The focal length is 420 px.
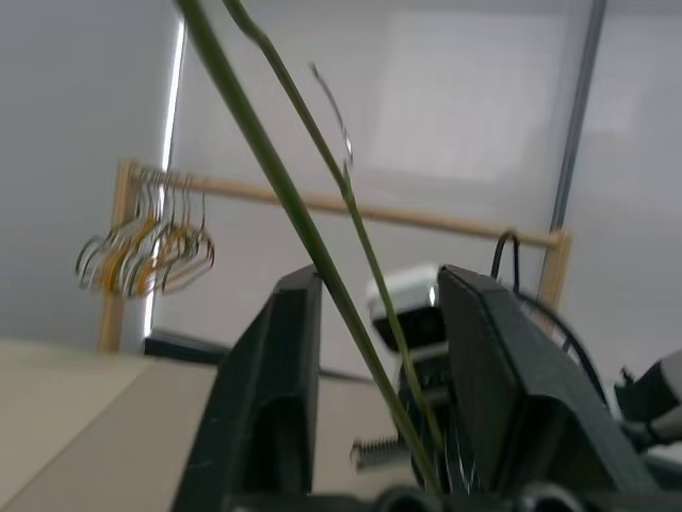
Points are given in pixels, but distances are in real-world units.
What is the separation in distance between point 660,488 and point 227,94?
0.093m

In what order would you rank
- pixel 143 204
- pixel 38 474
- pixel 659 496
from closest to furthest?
1. pixel 659 496
2. pixel 38 474
3. pixel 143 204

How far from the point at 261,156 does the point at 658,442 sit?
0.436 metres

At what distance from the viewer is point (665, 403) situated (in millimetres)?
357

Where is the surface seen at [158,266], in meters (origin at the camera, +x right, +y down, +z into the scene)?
(-0.302, 0.017, 0.684)

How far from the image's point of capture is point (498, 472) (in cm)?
7.9

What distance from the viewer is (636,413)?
0.372m

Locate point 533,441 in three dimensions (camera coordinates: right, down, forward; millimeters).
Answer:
(35, 34, 76)

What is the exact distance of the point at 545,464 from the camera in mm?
77

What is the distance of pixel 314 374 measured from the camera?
0.074 meters

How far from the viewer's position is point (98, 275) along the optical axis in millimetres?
616

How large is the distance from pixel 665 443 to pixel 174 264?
70.1 centimetres

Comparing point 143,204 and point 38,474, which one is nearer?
point 38,474

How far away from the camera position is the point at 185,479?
63mm

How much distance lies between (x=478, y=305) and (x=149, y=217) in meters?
0.758

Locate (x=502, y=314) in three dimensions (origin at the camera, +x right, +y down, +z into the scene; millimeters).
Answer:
(28, 10, 75)

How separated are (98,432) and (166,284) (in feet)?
0.898

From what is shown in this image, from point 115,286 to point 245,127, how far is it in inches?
24.67

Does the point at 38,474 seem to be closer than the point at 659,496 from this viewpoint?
No

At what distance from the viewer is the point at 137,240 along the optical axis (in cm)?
69.2

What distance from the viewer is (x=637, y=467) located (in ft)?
0.218

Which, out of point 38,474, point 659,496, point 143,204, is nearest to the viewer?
point 659,496
